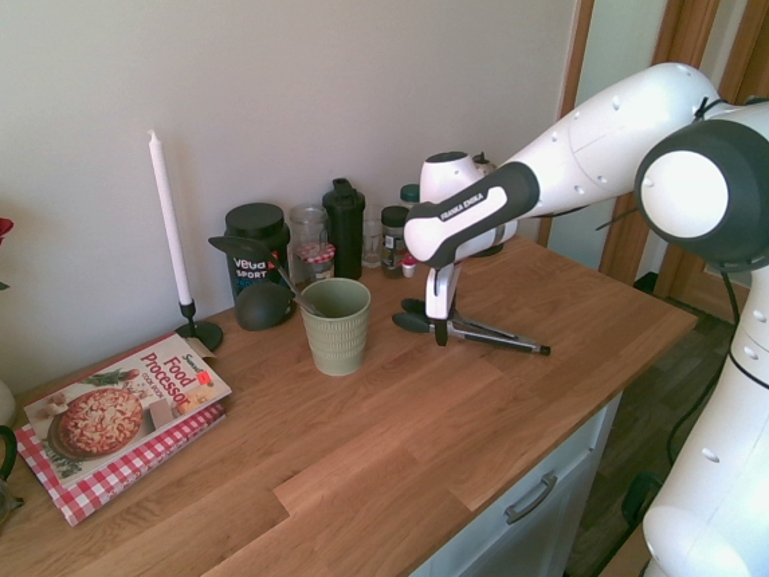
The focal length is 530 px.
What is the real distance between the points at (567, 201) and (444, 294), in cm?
30.7
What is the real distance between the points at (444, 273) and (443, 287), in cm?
2.6
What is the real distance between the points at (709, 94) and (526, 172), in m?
0.18
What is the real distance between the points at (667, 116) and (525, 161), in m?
0.16
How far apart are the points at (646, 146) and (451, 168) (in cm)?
34.3
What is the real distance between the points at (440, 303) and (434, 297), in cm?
1.6
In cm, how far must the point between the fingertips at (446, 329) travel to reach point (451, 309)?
4.5
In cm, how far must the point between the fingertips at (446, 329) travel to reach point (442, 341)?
4.9
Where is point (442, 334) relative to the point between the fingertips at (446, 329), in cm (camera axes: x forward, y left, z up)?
-5.6, 1.8, -0.2
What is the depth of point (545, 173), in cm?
58.8
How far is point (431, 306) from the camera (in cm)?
87.7
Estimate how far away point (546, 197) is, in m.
0.60
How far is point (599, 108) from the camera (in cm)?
52.6
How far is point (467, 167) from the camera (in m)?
0.81
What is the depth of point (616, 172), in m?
0.53
